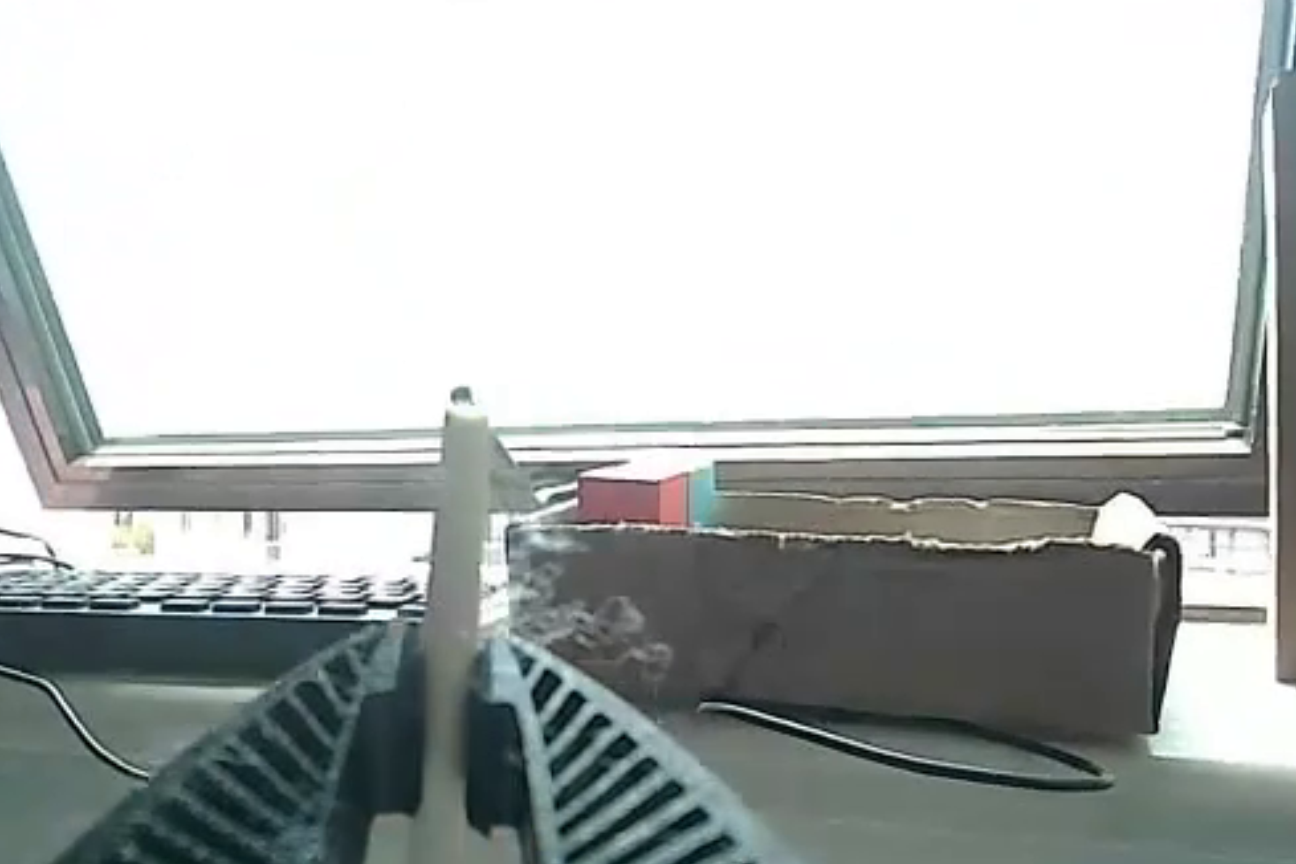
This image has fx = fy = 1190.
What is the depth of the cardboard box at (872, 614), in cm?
33.1
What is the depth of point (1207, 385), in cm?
67.8
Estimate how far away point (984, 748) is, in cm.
32.4
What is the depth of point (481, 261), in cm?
75.8
